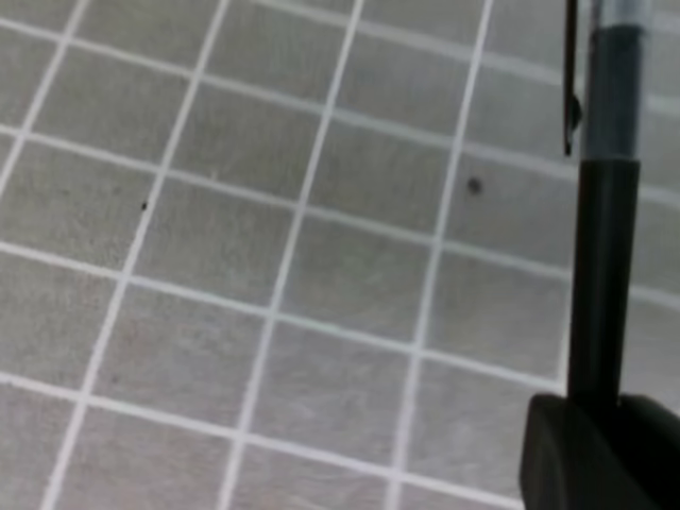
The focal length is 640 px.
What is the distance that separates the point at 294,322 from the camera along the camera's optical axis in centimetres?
21.5

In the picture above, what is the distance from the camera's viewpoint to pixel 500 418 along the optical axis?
8.25 inches

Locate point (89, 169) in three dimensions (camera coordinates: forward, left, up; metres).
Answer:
(0.226, 0.083, 0.036)

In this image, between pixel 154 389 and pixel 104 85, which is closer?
pixel 154 389

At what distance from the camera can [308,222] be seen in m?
0.23

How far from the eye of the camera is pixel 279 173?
0.23 metres

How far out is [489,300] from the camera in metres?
0.22

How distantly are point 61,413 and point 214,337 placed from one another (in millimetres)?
52

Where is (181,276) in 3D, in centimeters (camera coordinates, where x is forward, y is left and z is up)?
(21.7, 4.9, -0.1)

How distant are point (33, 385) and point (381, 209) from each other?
12.8cm

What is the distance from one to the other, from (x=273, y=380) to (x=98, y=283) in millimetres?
67

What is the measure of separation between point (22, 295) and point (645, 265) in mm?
211

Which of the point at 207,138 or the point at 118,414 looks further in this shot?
the point at 207,138

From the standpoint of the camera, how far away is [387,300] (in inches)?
8.61

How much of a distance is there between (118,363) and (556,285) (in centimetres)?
14.9

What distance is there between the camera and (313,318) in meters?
0.21

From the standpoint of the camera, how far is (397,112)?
9.43 inches

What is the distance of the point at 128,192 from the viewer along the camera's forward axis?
22.4 centimetres

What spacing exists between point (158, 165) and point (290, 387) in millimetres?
91

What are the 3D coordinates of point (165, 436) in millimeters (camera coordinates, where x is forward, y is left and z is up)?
(202, 51, -51)
